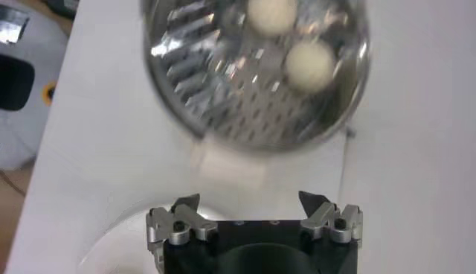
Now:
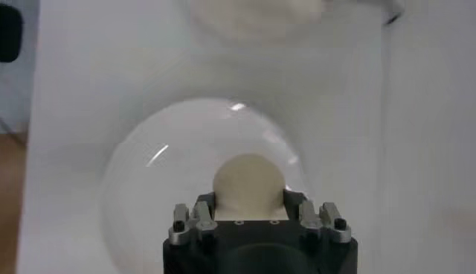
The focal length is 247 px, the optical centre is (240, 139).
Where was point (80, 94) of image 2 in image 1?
[68, 191]
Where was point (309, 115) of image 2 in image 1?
[271, 214]
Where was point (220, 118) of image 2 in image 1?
hidden
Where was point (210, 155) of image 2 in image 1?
hidden
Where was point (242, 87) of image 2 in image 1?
[212, 188]
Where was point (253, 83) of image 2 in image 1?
[222, 184]
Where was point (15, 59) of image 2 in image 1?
[22, 106]
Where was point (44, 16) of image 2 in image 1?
[49, 124]
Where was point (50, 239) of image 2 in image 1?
out of view
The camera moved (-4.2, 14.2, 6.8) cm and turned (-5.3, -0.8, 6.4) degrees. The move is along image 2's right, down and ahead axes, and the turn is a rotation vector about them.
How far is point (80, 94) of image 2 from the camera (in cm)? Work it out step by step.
In image 1: (68, 191)
Lens distortion: small
With the camera's turn undone = (68, 191) rotated by (5.3, 0.8, -6.4) degrees = (82, 185)
Shift in y = 185 − 94 = 91 px
Pixels from centre = 185 − 139 = 46 px
Depth = (focal length × move down − pixels from centre × move ahead) ÷ shift = (247 × 14.2 − 46 × 6.8) ÷ 91 = (3507.4 − 312.8) ÷ 91 = 3194.6 ÷ 91 = 35.1 cm
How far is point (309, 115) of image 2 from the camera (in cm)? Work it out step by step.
In image 1: (271, 214)
Lens distortion: small
With the camera's turn undone = (271, 214) rotated by (5.3, 0.8, -6.4) degrees = (281, 186)
Shift in y = 186 − 115 = 71 px
Pixels from centre = 186 − 139 = 47 px
Depth = (focal length × move down − pixels from centre × move ahead) ÷ shift = (247 × 14.2 − 47 × 6.8) ÷ 71 = (3507.4 − 319.6) ÷ 71 = 3187.8 ÷ 71 = 44.9 cm
